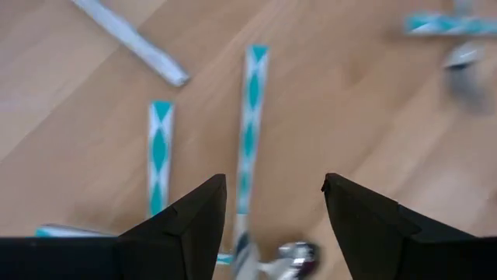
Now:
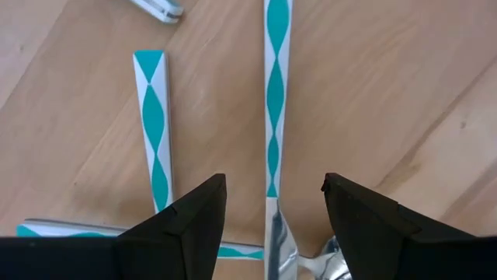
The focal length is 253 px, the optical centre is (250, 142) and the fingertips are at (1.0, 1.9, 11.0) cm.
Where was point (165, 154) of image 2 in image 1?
[164, 177]
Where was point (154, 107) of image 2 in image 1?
[160, 143]
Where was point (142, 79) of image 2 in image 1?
[155, 121]
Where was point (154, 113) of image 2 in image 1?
[160, 148]
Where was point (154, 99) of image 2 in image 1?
[161, 138]
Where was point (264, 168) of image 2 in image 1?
[237, 193]
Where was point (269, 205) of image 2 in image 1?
[240, 220]
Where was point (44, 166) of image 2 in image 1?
[57, 182]
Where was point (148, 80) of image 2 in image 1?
[160, 122]
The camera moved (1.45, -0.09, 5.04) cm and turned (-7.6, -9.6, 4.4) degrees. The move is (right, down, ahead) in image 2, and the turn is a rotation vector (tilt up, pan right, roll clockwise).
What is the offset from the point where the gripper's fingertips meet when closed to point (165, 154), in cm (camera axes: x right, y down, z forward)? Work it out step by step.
In image 1: (164, 177)
Lens distortion: small
With the camera's turn undone = (164, 177) rotated by (7.6, 9.6, -4.4) degrees = (211, 147)
Shift in x = 211 - 165 = 46 px
Pixels from centre = 211 - 250 = -39 px
Depth = (focal length * move right - pixels from centre * move ahead) / shift = (253 * 1.45 - (-39) * 5.04) / 46 = (366.85 - (-196.56)) / 46 = 563.41 / 46 = 12.2 cm
Right of the camera = (x - centre x) * depth / focal length = (165 - 250) * 12.2 / 253 = -4.1 cm
Down from the camera = (y - centre y) * depth / focal length = (154 - 142) * 12.2 / 253 = 0.6 cm
Offset = (right, down, depth) - fingertips = (-4.1, 0.6, 12.2) - (1.0, 1.9, 11.0) = (-5.1, -1.3, 1.2) cm
Between the fingers? no
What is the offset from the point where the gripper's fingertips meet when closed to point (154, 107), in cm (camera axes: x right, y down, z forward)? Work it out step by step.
In image 1: (160, 143)
Lens distortion: small
With the camera's turn undone = (160, 143) rotated by (7.6, 9.6, -4.4) degrees = (204, 115)
Shift in x = 204 - 154 = 50 px
Pixels from centre = 204 - 250 = -46 px
Depth = (focal length * move right - pixels from centre * move ahead) / shift = (253 * 1.45 - (-46) * 5.04) / 50 = (366.85 - (-231.84)) / 50 = 598.69 / 50 = 12.0 cm
Right of the camera = (x - centre x) * depth / focal length = (154 - 250) * 12.0 / 253 = -4.6 cm
Down from the camera = (y - centre y) * depth / focal length = (107 - 142) * 12.0 / 253 = -1.7 cm
Offset = (right, down, depth) - fingertips = (-4.6, -1.7, 12.0) - (1.0, 1.9, 11.0) = (-5.6, -3.6, 1.0) cm
Between the fingers? no
